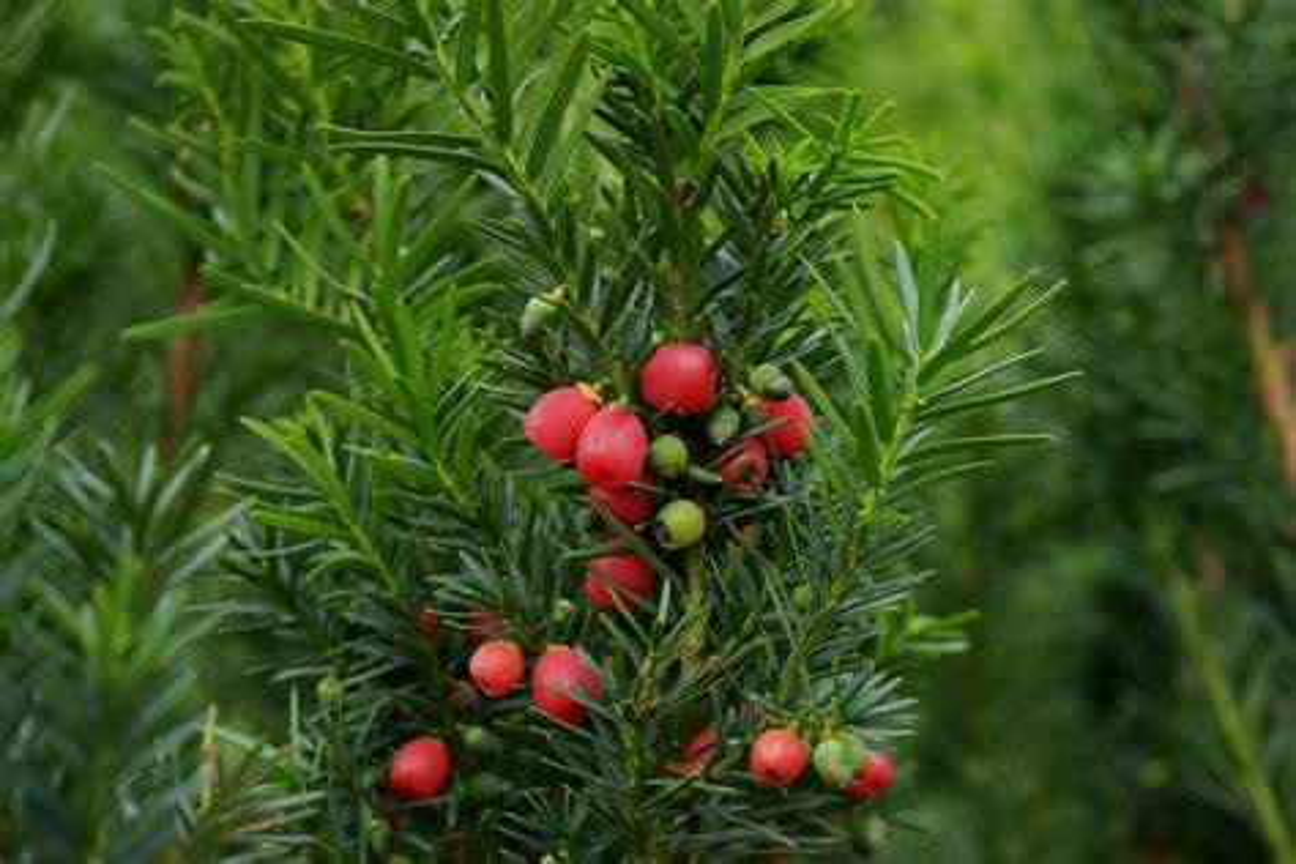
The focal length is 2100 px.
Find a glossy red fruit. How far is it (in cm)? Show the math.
Location: (564, 684)
Edge pixels: (550, 649), (575, 723)
Size in pixels = sqrt((575 - 550)**2 + (723 - 649)**2) = 78 px
True size ~ 1.2 cm
Distance = focal length * true size / size in pixels = 2100 * 1.2 / 78 = 32.3 cm
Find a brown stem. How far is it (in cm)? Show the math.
Location: (181, 356)
Edge pixels: (168, 455), (195, 252)
Size in pixels = sqrt((195 - 168)**2 + (455 - 252)**2) = 205 px
True size ~ 5.0 cm
Distance = focal length * true size / size in pixels = 2100 * 5.0 / 205 = 51.2 cm
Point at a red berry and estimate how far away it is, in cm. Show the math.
Location: (611, 449)
Edge pixels: (602, 485), (622, 406)
Size in pixels = sqrt((622 - 602)**2 + (485 - 406)**2) = 81 px
True size ~ 1.2 cm
Distance = focal length * true size / size in pixels = 2100 * 1.2 / 81 = 31.1 cm
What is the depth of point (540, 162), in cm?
31.8
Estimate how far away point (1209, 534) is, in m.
0.569
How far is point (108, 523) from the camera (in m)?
0.340
